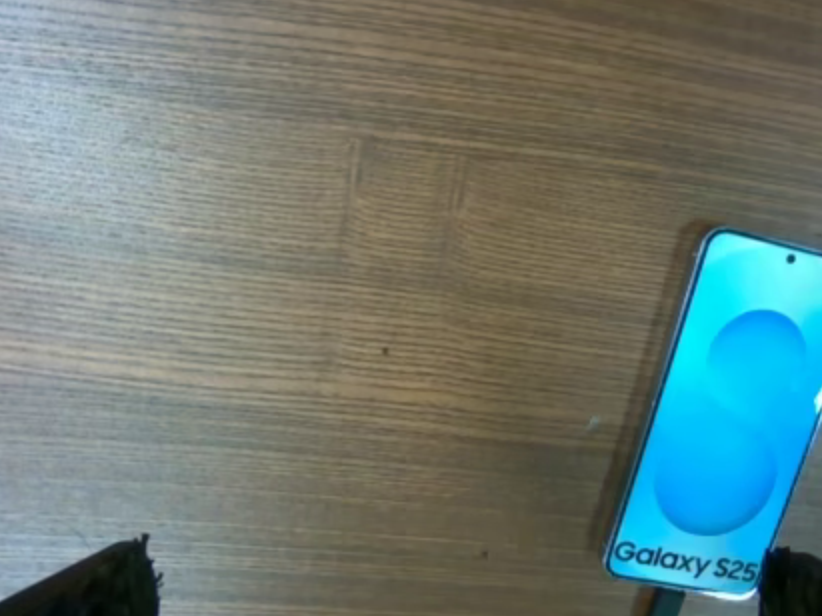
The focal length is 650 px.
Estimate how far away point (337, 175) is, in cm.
22.5
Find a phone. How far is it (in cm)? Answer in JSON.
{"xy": [775, 305], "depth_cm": 24.4}
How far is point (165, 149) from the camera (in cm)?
21.7
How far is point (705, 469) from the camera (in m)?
0.258
